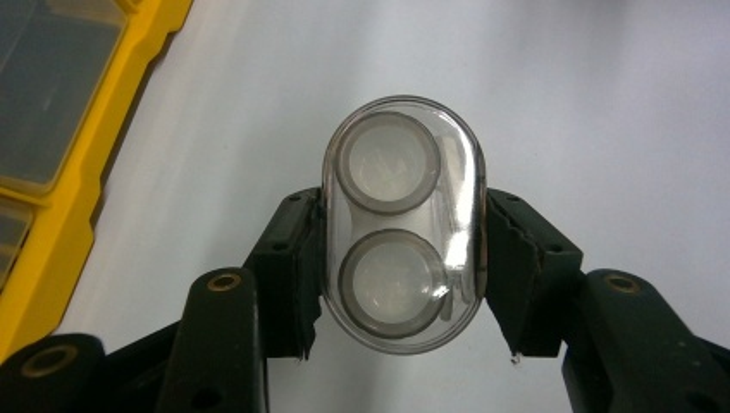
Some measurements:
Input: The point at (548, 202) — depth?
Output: 19.3 cm.
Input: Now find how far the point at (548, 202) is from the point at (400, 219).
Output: 14.3 cm.
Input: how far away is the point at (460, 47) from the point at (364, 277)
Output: 19.1 cm.
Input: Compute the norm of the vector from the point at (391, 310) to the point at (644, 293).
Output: 4.5 cm.
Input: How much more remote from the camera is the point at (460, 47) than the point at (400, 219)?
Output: 14.3 cm.
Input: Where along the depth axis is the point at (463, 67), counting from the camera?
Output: 22.0 cm.
